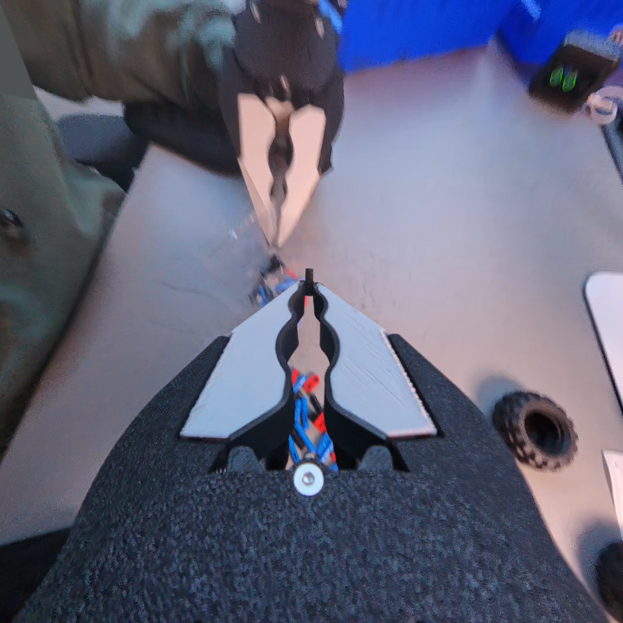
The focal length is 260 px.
Where along the depth axis is the blue bin @ (x=421, y=30), counting from the camera in cm? Answer: 35.9
What's the distance from my viewpoint to the point at (x=75, y=276) in cm? Answer: 22.2
how far is the blue bin @ (x=421, y=30) from the point at (x=499, y=389) in real life
[cm] Answer: 47.2
Say which is more distant from the camera: the point at (x=156, y=94) or the point at (x=453, y=311). Answer: point at (x=156, y=94)
